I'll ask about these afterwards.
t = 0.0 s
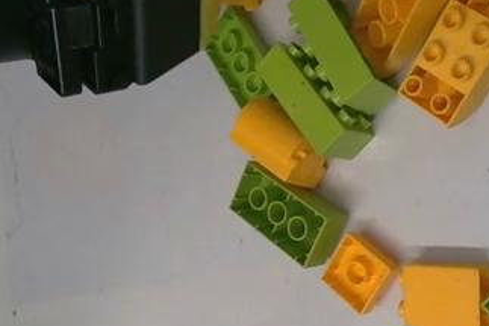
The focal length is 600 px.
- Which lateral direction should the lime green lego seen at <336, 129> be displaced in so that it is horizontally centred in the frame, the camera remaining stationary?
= left
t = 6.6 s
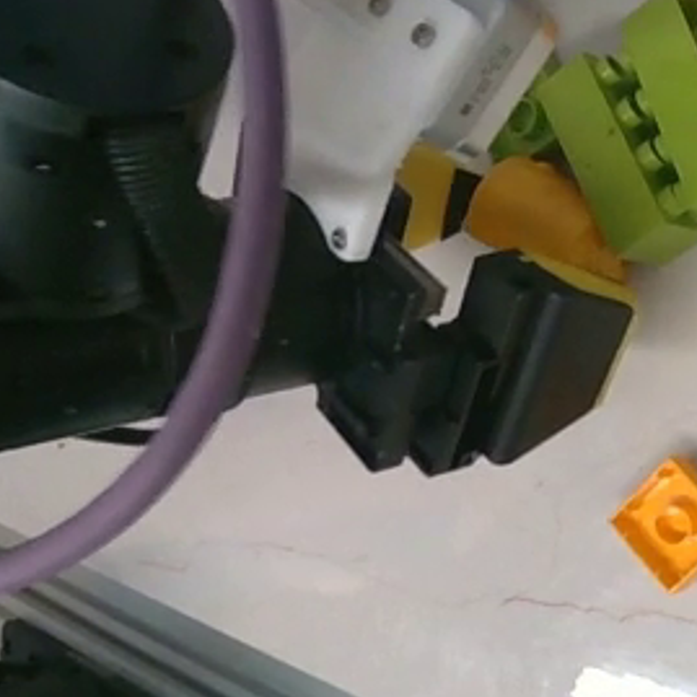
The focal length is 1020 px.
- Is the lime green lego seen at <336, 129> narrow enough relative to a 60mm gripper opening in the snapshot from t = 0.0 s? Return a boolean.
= true
